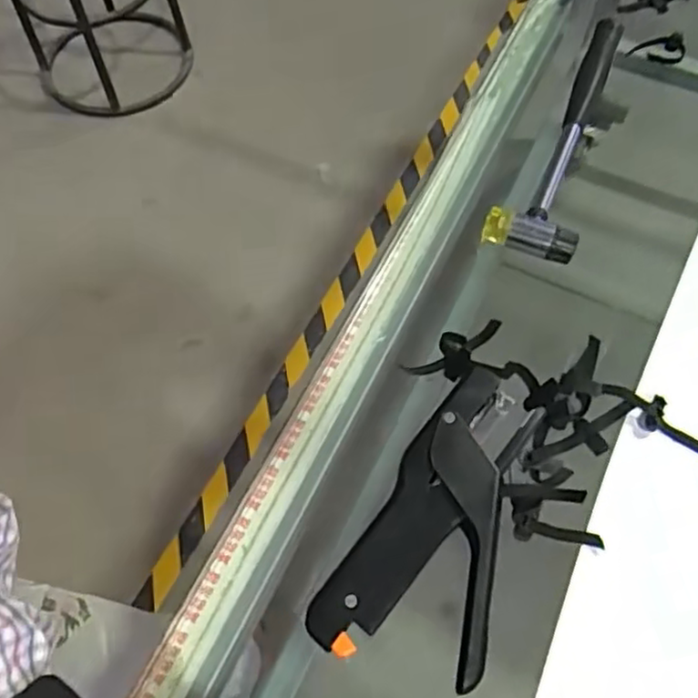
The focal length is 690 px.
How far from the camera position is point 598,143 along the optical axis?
4.765 feet

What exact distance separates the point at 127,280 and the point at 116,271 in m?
0.037

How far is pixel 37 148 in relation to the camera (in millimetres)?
1660

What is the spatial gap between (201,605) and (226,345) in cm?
99.2

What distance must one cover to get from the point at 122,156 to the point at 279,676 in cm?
121.4

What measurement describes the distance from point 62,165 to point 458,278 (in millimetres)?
1030

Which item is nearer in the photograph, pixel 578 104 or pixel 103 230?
pixel 578 104

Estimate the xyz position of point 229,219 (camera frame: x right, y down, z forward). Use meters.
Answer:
(-0.263, -0.285, 1.510)

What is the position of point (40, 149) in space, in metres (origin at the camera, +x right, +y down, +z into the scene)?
(-0.742, -0.479, 1.656)

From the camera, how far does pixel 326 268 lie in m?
1.386

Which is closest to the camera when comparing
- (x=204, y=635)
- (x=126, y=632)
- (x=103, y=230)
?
(x=204, y=635)

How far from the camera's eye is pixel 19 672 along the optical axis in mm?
249

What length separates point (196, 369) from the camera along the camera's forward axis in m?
1.345

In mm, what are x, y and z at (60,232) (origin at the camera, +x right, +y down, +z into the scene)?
(-695, -280, 1658)

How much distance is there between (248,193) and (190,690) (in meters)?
1.282

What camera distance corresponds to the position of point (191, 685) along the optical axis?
36.2 cm

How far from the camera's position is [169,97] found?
1.665 meters

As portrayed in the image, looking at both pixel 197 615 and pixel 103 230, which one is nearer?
pixel 197 615

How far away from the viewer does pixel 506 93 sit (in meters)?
0.548

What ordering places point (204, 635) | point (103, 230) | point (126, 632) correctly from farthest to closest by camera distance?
1. point (103, 230)
2. point (126, 632)
3. point (204, 635)

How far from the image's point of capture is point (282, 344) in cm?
134.8

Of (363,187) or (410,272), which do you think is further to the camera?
(363,187)

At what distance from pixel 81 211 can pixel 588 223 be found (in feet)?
3.803
